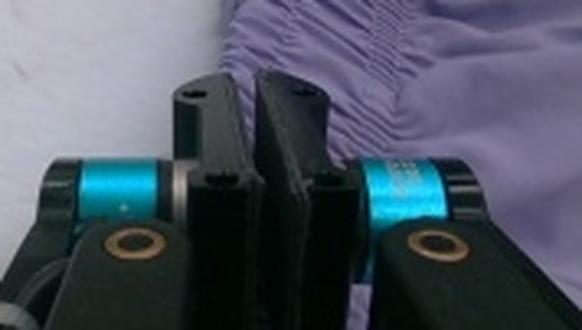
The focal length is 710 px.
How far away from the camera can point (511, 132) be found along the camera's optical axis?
15.0cm

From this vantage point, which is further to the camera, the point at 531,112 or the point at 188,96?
the point at 531,112

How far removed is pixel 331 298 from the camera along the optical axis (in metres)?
0.087

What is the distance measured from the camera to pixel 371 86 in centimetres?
15.2

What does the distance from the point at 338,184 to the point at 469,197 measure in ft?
0.057

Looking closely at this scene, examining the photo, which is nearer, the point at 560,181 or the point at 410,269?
the point at 410,269

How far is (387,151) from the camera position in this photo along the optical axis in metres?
0.142

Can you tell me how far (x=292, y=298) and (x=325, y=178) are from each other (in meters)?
0.015

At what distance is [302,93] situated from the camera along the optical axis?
0.101 metres

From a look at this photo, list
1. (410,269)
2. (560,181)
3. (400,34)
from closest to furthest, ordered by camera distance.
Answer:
(410,269)
(560,181)
(400,34)

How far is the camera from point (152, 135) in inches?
5.49

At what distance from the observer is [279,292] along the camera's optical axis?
0.297 ft

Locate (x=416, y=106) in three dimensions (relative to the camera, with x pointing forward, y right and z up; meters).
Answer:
(0.153, 0.025, 0.012)

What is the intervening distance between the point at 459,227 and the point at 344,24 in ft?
0.287

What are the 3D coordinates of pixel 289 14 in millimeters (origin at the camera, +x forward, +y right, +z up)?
(152, -1, 32)

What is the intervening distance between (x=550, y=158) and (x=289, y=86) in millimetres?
66

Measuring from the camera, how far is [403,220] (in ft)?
0.269

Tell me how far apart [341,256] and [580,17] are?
0.397ft

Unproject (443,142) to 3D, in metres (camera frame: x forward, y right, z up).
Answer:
(0.146, 0.029, 0.005)

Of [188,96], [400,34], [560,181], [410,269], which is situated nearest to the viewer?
[410,269]

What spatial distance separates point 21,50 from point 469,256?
107 mm

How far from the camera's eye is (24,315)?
0.069 m

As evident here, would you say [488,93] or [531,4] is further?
[531,4]
